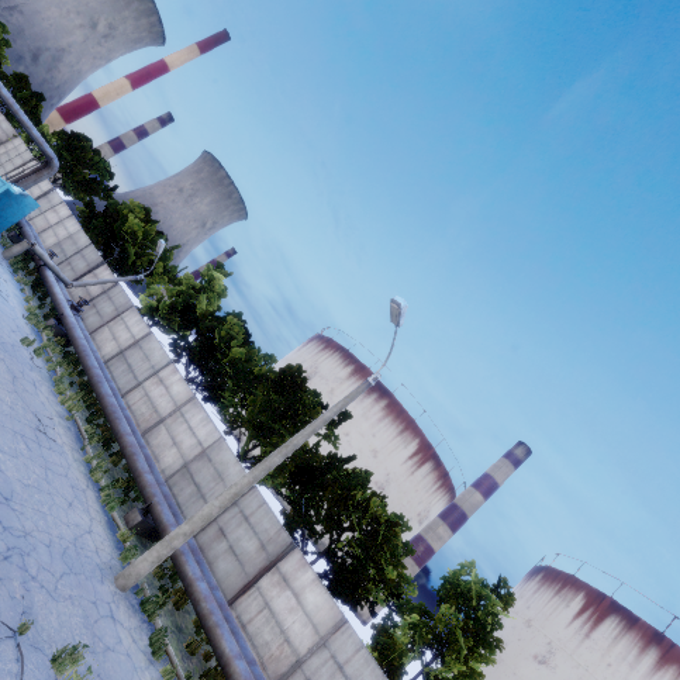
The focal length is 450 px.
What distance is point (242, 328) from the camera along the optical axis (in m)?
28.4

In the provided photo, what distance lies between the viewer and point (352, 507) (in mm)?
19634

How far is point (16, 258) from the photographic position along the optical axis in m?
25.9

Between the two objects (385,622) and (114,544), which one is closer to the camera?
(114,544)

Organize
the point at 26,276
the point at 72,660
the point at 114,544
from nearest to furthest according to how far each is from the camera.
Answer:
1. the point at 72,660
2. the point at 114,544
3. the point at 26,276

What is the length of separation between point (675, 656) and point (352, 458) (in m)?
66.2

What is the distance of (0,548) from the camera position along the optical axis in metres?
8.63

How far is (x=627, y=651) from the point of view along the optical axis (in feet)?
200

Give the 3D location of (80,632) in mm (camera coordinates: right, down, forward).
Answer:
(-5121, 5791, 8922)

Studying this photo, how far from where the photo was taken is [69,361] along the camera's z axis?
829 inches

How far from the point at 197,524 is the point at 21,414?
6344 mm

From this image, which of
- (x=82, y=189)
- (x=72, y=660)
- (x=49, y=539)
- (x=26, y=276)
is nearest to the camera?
(x=72, y=660)

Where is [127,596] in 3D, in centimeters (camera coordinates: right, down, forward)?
(-549, 661, 1164)

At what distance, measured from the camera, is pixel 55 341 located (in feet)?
71.2

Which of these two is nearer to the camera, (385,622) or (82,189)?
(385,622)

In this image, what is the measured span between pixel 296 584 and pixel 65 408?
10.6 meters

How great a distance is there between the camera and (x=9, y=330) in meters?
17.3

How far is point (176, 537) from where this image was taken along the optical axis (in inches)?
469

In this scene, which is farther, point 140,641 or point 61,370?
point 61,370

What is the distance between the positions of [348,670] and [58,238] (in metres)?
33.6

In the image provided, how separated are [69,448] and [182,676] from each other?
25.5ft

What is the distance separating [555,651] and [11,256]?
80895 millimetres

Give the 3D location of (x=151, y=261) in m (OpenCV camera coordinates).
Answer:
(-15.04, -6.28, 35.92)
